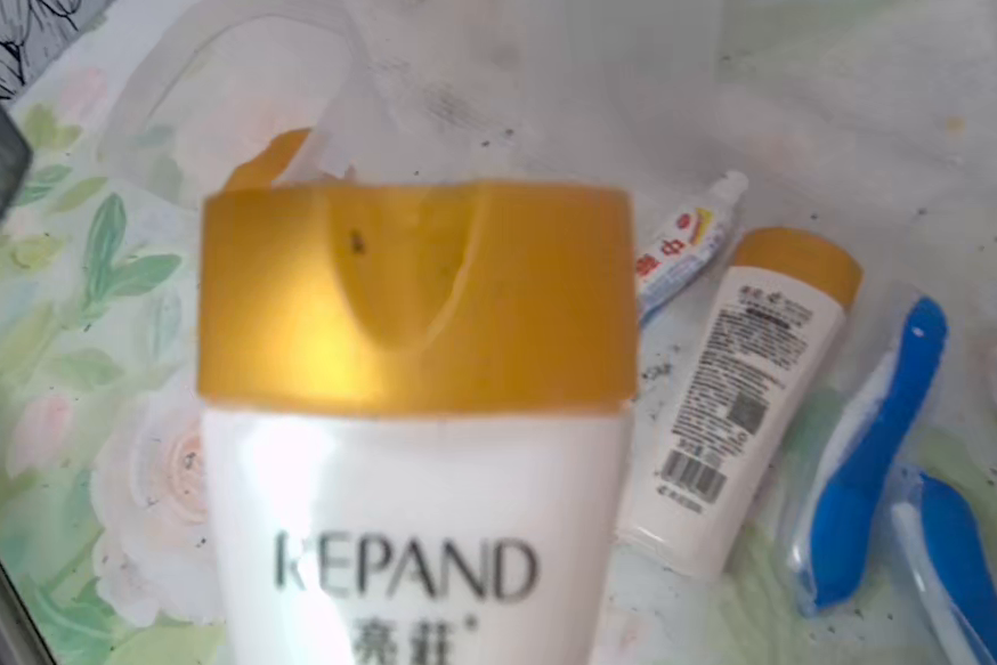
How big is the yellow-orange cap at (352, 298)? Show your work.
True span ≈ 3.9 cm
Endpoints: (200, 299), (634, 297)
Span in the image = √((634 - 200)² + (299 - 297)²) = 434 px
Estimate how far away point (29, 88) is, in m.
0.472
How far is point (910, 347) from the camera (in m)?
0.252
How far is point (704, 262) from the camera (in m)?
0.291
